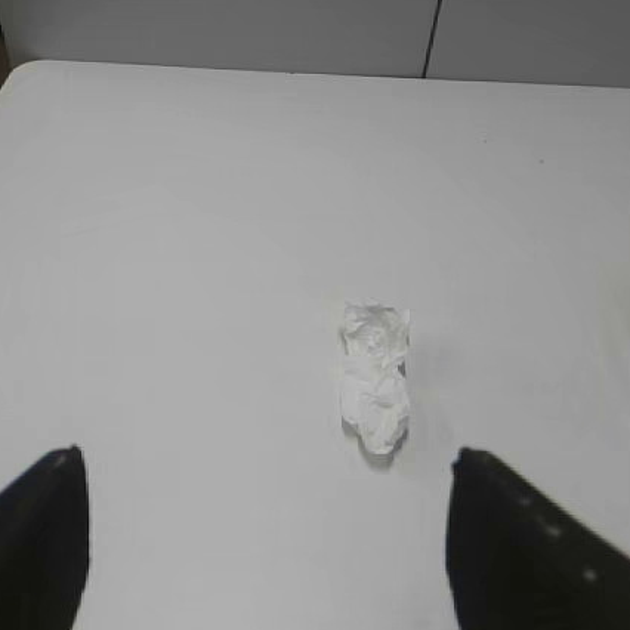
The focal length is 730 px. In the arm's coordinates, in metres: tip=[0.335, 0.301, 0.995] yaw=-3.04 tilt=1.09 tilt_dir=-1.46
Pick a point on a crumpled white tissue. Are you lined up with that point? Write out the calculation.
Crumpled white tissue: at (373, 376)
Going straight down, the gripper lands: below the picture
Gap right in the picture: about 0.062 m
Gap up in the picture: about 0.184 m
Picture right, in the arm's axes = (cos(yaw), sin(yaw)) = (cos(-3.04), sin(-3.04)) = (-0.995, -0.101)
Picture up, in the arm's axes = (-sin(yaw), cos(yaw)) = (0.101, -0.995)
Move = gap right * picture right + gap up * picture up = 0.062 * (-0.995, -0.101) + 0.184 * (0.101, -0.995) = (-0.043, -0.189) m
Goal = tip + move = (0.335, 0.301) + (-0.043, -0.189) = (0.292, 0.112) m
Length of the move = sqrt((-0.043)^2 + (-0.189)^2) = 0.194 m
Lined up (within 0.02 m)? 0.194 >= 0.02, so no
